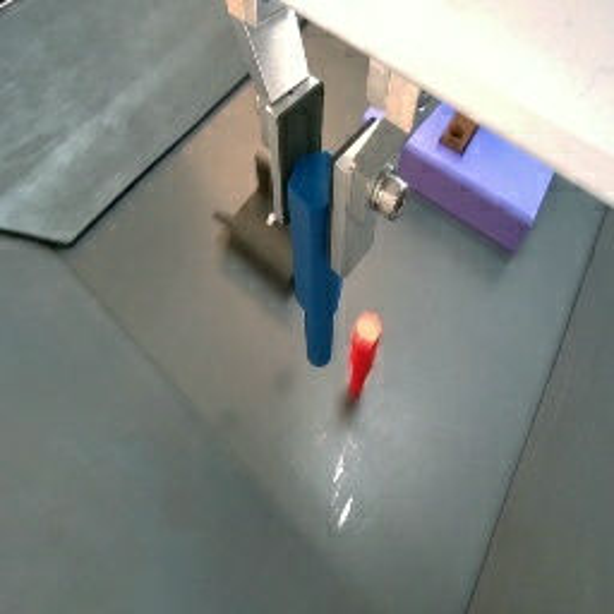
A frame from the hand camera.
Input: What is the depth value of the point at (303,485) in inches? Reply in plain English.
Output: It's roughly 14.5 in from the lens.
Input: The point at (375,435) nearer to the lens than the point at (548,538)?
Output: no
Input: Tell me how far into the scene the point at (416,243) sits, measured from the camera. (Unit: inches) Reply in plain English.
Output: I'd estimate 19.1 in.
Input: Work out how far the point at (536,190) is from the camera's viewpoint. (Unit: inches) Reply in plain English.
Output: The point at (536,190) sits about 17.4 in away.
Input: Less than 20 in between the lens and the point at (495,416)?
Output: yes
